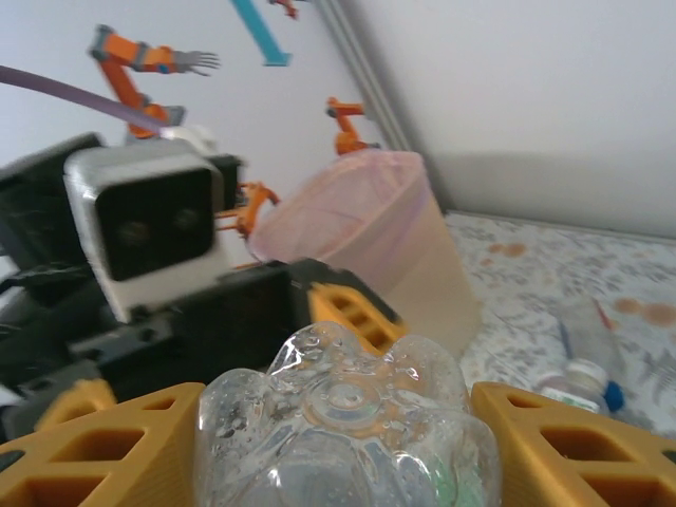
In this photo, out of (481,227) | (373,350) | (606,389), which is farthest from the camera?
(481,227)

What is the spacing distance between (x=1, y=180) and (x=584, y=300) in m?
0.62

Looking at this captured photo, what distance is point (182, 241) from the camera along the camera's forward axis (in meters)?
0.15

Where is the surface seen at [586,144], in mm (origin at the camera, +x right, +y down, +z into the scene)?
(393, -172, 655)

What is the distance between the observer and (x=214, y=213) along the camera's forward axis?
0.517 ft

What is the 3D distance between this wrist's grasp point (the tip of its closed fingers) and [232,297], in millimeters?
95

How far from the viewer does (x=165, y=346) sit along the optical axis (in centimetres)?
16.6

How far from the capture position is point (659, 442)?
0.07 meters

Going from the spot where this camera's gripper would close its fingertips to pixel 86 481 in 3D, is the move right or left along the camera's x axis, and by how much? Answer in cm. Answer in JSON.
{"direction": "left", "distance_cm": 3.6}

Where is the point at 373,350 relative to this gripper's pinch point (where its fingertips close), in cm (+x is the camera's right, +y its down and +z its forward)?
(1.3, 0.4, 6.8)

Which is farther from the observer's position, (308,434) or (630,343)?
(630,343)

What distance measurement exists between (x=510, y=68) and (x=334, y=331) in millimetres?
709

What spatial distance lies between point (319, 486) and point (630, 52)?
2.169 ft

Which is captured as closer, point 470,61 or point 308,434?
point 308,434

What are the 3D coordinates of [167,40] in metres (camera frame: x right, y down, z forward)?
(-0.282, -0.348, 0.677)

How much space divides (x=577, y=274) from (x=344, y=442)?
69.8 cm

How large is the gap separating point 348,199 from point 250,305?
56.4 centimetres

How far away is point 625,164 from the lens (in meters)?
0.63

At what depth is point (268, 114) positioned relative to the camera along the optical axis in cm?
79.1

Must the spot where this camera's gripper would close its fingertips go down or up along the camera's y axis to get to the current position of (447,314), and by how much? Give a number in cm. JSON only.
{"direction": "down", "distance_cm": 5.7}

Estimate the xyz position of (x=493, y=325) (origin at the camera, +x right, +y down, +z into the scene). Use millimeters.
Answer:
(248, 117, 664)

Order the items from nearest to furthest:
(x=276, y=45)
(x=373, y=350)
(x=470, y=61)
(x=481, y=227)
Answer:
(x=373, y=350)
(x=470, y=61)
(x=276, y=45)
(x=481, y=227)

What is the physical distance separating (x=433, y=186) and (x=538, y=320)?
1.694ft

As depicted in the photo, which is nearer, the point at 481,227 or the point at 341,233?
the point at 341,233

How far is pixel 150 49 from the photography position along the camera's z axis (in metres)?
0.67

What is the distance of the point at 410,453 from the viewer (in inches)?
2.60

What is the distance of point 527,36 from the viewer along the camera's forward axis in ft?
2.00
